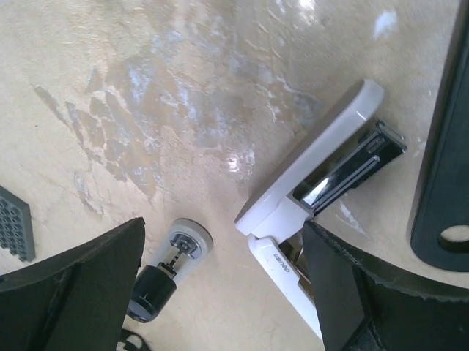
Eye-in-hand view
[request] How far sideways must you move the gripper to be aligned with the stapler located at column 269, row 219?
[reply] For the stapler located at column 269, row 219: 2.4 cm to the right.
